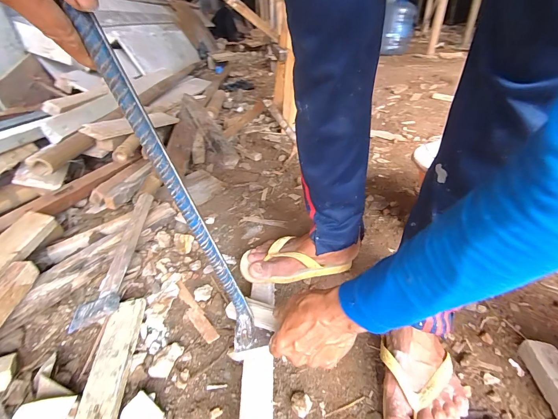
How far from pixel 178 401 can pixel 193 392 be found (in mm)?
23

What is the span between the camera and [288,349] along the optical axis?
356 mm

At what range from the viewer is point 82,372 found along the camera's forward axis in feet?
1.67

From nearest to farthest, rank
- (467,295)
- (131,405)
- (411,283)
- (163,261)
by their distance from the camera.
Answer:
(467,295) → (411,283) → (131,405) → (163,261)

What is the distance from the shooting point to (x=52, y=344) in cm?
56.1

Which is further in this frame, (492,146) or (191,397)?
(191,397)

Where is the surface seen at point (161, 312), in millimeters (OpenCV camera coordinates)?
(-222, 195, 577)

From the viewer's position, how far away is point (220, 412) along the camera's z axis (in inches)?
17.52

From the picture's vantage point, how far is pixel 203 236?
0.36m

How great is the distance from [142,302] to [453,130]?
57.7 centimetres

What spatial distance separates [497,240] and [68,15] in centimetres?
33.7

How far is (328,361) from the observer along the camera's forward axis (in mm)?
358

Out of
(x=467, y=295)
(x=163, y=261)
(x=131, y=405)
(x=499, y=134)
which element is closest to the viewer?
(x=467, y=295)

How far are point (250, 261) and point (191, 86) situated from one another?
1534mm

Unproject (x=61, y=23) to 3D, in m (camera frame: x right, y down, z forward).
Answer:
(-0.159, -0.136, 0.223)

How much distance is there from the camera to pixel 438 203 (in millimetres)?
373

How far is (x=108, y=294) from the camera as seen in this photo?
57.4cm

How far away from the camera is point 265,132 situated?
1306mm

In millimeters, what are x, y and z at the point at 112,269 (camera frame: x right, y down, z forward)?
(-336, 120, 614)

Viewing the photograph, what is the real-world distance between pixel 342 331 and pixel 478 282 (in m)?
0.17

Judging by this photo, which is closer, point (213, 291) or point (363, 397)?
point (363, 397)

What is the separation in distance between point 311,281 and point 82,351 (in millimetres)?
438

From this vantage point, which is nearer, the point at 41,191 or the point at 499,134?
the point at 499,134
